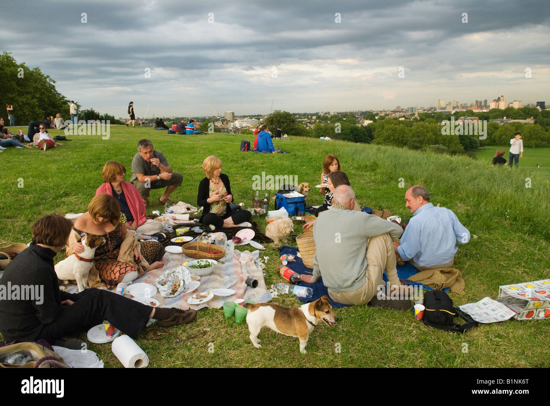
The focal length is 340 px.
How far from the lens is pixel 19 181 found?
30.7ft

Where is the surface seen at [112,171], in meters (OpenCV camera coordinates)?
(-2.83, -0.55, 5.93)

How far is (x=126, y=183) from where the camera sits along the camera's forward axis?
6.27m

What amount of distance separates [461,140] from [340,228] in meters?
75.6

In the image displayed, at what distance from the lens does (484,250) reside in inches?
251

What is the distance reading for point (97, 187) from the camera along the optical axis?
31.2 ft

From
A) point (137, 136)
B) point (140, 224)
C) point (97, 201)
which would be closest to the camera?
point (97, 201)

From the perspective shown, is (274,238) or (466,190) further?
(466,190)

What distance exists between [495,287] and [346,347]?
290cm

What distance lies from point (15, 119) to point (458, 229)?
5358cm

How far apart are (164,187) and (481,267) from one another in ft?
26.7

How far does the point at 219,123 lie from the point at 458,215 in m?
39.5

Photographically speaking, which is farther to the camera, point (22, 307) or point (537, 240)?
point (537, 240)

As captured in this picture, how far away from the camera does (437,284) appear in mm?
5016

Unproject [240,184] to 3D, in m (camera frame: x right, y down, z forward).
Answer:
(-1.08, -0.59, 10.82)

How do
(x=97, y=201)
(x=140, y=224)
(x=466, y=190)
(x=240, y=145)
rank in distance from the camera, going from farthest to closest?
(x=240, y=145), (x=466, y=190), (x=140, y=224), (x=97, y=201)

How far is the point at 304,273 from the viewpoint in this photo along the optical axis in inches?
216

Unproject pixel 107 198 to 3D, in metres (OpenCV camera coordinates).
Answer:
(-2.20, -0.06, 4.47)

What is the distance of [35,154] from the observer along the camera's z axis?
44.3ft

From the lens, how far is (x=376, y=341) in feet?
12.8

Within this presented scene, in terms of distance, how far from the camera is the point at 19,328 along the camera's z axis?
10.8ft

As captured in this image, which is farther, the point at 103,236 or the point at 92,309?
the point at 103,236

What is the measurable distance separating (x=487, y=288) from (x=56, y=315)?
5702 millimetres
